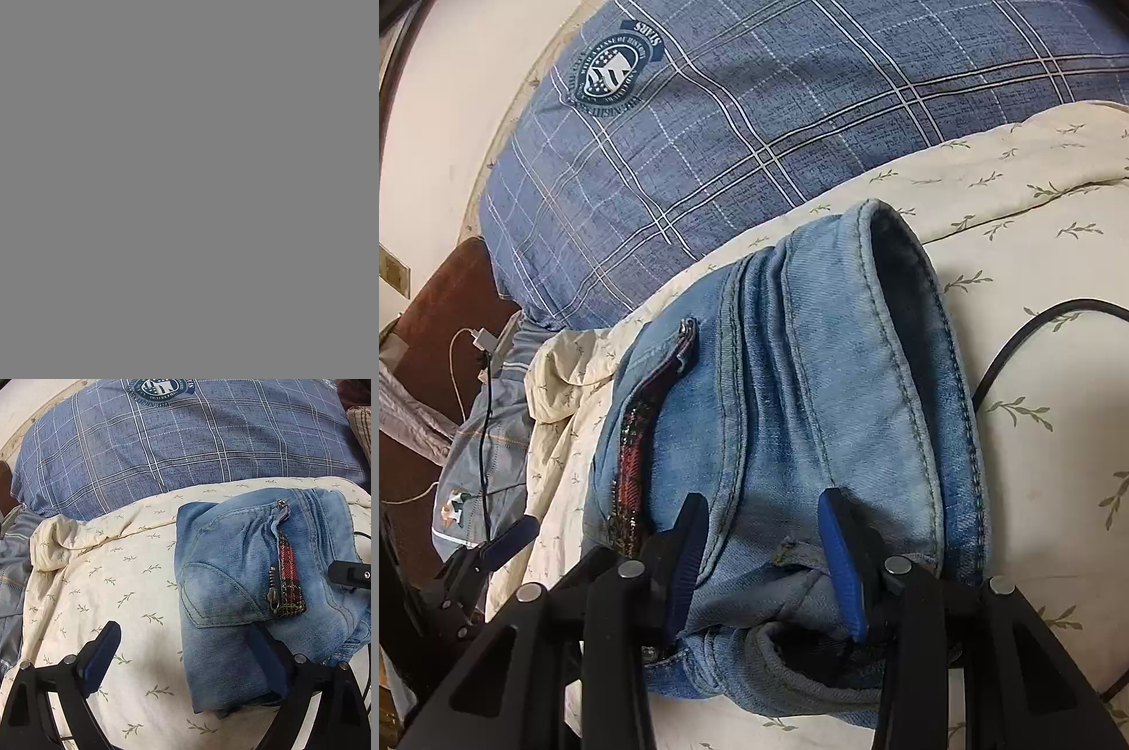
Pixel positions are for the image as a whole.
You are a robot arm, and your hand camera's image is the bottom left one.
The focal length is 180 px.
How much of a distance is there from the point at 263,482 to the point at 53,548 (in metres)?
0.46

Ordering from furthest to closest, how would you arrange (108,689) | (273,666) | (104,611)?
(104,611) → (108,689) → (273,666)

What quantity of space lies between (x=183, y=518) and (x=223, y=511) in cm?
4.8

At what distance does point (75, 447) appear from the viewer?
0.30 meters

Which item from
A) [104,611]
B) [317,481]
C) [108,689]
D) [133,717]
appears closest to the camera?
[133,717]

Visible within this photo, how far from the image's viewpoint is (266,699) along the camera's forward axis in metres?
0.08

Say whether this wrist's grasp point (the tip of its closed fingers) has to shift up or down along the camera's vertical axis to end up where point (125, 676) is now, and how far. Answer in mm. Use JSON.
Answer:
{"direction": "down", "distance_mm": 66}

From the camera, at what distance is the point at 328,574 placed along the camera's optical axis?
0.11 m

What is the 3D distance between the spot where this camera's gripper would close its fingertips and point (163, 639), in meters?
0.05

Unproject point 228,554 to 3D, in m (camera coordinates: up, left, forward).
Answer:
(0.008, -0.034, 0.136)

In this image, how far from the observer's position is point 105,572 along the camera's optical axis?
25.6 centimetres

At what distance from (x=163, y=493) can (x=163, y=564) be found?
217 millimetres

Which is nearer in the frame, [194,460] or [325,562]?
[325,562]

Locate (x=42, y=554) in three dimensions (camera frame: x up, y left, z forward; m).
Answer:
(0.024, 0.276, 0.255)

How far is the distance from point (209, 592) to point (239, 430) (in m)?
0.38

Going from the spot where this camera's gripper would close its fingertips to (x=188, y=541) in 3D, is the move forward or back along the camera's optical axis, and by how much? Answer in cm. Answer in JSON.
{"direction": "forward", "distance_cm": 4.7}

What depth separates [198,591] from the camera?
13.3 centimetres

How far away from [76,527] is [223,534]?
36.3 centimetres

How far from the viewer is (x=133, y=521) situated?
13.10 inches

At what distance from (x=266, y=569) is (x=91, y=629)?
20.3 cm

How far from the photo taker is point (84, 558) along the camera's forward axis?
303mm

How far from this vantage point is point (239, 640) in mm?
106

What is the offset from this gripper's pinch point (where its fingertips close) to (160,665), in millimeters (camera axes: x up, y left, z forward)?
(-51, 22, 14)

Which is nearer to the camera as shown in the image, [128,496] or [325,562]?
[325,562]

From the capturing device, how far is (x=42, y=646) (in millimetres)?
180

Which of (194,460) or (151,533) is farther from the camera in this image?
(194,460)

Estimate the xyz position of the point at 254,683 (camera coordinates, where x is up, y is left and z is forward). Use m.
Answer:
(-0.075, -0.045, 0.086)
